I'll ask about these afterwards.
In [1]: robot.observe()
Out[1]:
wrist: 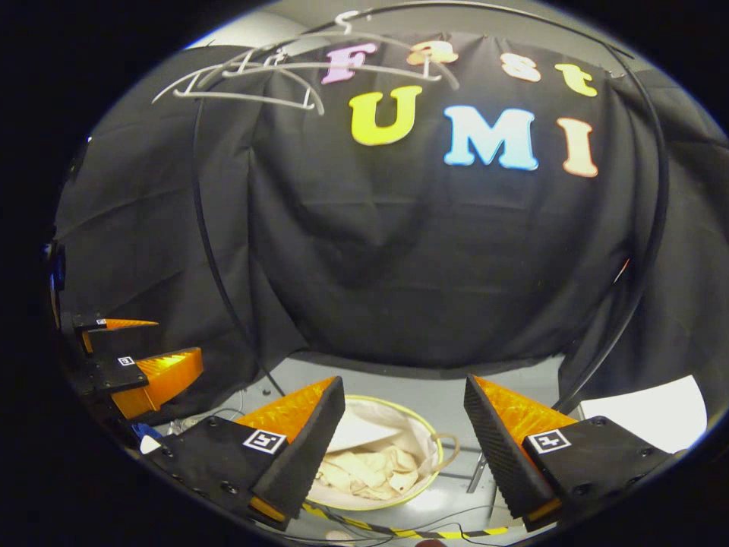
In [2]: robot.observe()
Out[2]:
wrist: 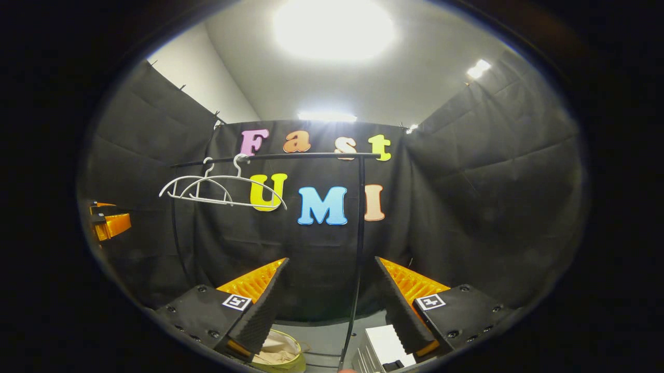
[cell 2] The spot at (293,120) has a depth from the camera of 132.9 centimetres.
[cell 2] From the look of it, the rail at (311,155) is 48.5 centimetres from the camera.
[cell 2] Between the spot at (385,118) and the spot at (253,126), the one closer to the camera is the spot at (253,126).
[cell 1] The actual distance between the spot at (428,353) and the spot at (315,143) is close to 106.7 centimetres.
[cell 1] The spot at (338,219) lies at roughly 81.2 centimetres from the camera.
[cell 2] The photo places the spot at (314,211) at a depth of 108.1 centimetres.
